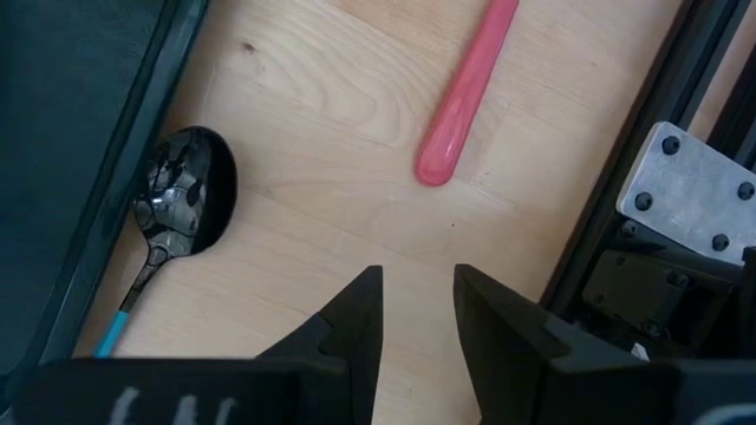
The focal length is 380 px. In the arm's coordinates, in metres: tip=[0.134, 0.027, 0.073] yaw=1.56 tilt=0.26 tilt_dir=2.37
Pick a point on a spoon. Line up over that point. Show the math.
Spoon: pixel (184, 201)
Going straight down, the gripper lands at: (371, 224)
Error right in the picture ≈ -0.081 m
Error up in the picture ≈ 0.013 m
Picture right, in the arm's axes = (cos(yaw), sin(yaw)) = (cos(1.56), sin(1.56)) = (0.011, 1.000)
Picture up, in the arm's axes = (-sin(yaw), cos(yaw)) = (-1.000, 0.011)
Move = error right × picture right + error up × picture up = -0.081 × (0.011, 1.000) + 0.013 × (-1.000, 0.011) = (-0.014, -0.081) m
Target = tip + move = (0.134, 0.027) + (-0.014, -0.081) = (0.120, -0.054) m
Distance to move = √((-0.014)² + (-0.081)²) = 0.082 m
Already lined up (within 0.02 m)? 0.082 ≥ 0.02, so no
